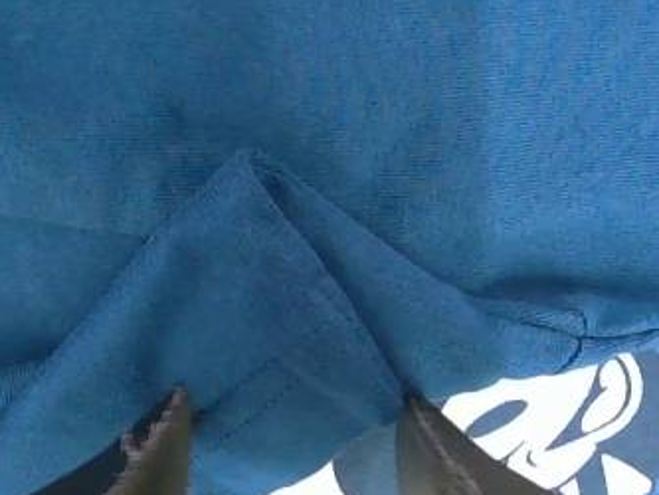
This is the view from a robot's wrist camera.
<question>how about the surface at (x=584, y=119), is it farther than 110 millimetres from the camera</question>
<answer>Yes.</answer>
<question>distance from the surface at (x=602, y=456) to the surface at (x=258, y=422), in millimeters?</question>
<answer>Estimated: 74 millimetres.</answer>
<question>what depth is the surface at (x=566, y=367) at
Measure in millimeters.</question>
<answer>Roughly 150 millimetres from the viewpoint.</answer>
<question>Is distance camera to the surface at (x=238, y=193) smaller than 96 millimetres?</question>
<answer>No.</answer>
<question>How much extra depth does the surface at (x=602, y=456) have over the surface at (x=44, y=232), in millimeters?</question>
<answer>The surface at (x=602, y=456) sits 25 millimetres further back.</answer>
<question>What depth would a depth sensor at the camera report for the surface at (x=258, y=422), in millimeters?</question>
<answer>Roughly 149 millimetres.</answer>
